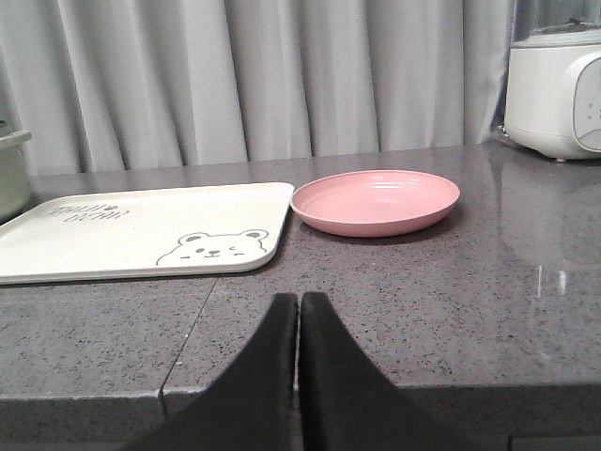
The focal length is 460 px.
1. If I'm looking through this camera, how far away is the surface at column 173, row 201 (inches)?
26.8in.
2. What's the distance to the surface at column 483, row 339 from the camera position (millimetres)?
324mm.
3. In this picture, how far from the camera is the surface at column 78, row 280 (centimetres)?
47.2cm.
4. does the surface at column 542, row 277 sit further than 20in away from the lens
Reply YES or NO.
NO.
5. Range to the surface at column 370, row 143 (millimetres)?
889mm.
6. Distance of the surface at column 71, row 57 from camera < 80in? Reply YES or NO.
YES.
